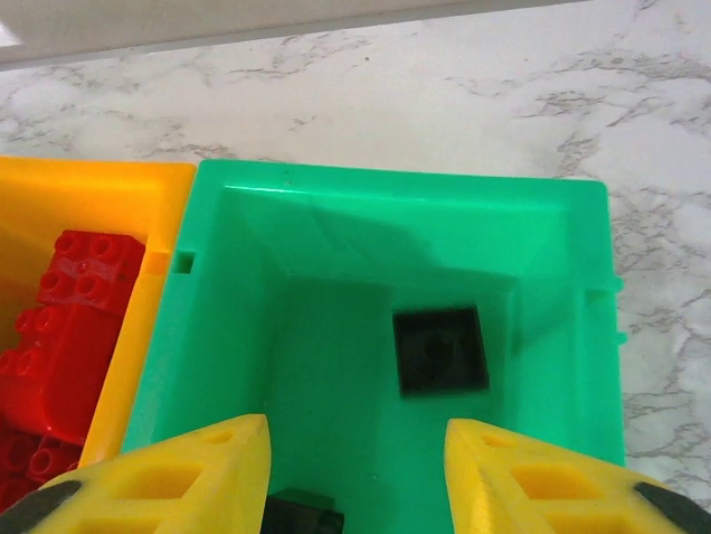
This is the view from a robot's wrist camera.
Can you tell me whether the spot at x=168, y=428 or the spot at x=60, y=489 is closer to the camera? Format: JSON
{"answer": "spot at x=60, y=489"}
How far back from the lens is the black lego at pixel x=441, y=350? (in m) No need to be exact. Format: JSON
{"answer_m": 0.17}
